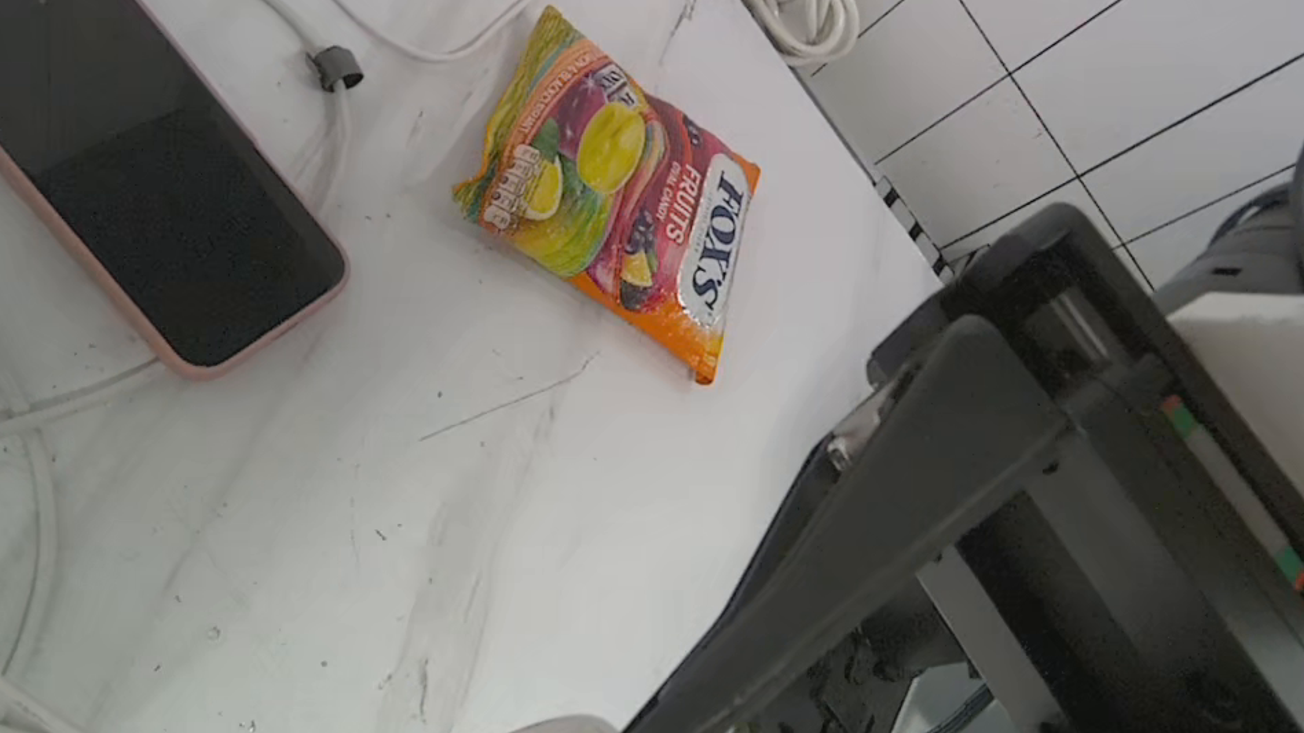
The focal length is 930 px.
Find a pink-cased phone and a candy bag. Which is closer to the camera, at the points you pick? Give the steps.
Pink-cased phone: pixel (193, 370), depth ≈ 32.1 cm
Candy bag: pixel (614, 187), depth ≈ 44.1 cm
Compare the depths: 32.1 < 44.1
Closer: pink-cased phone
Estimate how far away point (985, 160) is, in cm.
64.1
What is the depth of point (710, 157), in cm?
49.5
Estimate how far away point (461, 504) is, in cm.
37.2
